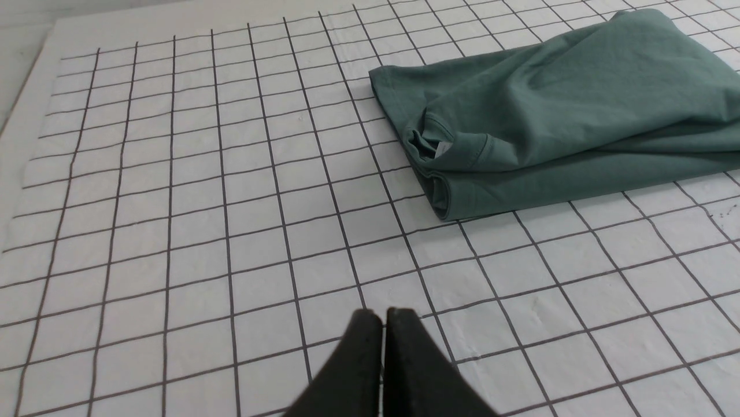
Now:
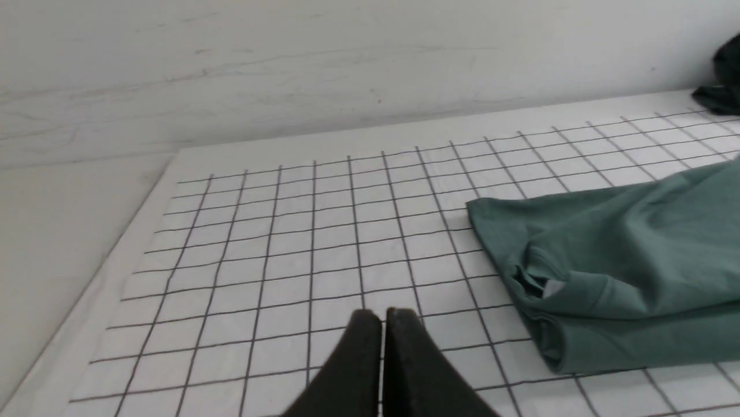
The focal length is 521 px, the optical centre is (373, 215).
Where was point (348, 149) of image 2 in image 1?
[247, 15]
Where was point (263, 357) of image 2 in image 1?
[182, 232]
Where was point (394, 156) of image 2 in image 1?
[296, 22]
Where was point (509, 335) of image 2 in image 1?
[406, 193]
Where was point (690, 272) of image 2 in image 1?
[558, 128]
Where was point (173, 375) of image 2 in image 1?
[94, 255]
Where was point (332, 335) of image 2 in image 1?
[246, 206]
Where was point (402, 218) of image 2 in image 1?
[308, 89]
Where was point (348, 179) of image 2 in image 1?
[249, 50]
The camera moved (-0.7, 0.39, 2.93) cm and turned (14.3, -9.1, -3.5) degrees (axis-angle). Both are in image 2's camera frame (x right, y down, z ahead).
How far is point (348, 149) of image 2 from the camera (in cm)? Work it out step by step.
Same point in image 1: (247, 15)
Lens distortion: small
Corrected for the turn = (247, 15) rotated by (-14.3, 9.1, 3.5) degrees = (345, 153)
Parallax in y = 153 - 149 = 4 px, too small to triangulate
Estimated depth ~ 71.5 cm
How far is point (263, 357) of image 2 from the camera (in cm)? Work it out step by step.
Same point in image 1: (182, 232)
Lens distortion: small
Corrected for the turn = (182, 232) rotated by (-14.3, 9.1, 3.5) degrees = (262, 353)
Parallax in y = 353 - 357 = -4 px, too small to triangulate
Estimated depth ~ 41.6 cm
